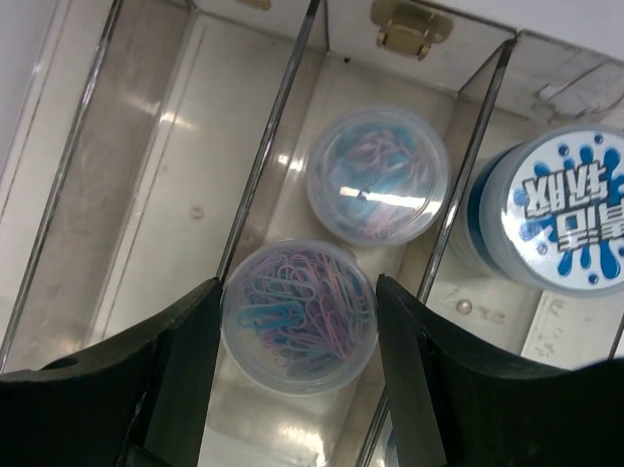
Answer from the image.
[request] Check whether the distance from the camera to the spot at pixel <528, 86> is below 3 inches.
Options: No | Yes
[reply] No
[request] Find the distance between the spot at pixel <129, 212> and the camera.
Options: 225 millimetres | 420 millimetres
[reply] 225 millimetres
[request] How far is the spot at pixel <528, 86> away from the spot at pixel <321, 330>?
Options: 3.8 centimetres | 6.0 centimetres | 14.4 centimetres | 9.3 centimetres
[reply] 14.4 centimetres
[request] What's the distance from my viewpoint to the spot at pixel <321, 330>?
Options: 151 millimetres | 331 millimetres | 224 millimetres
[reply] 151 millimetres
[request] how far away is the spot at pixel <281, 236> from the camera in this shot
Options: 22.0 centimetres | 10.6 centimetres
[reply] 22.0 centimetres
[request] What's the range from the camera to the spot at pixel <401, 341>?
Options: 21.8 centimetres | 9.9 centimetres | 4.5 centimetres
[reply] 9.9 centimetres
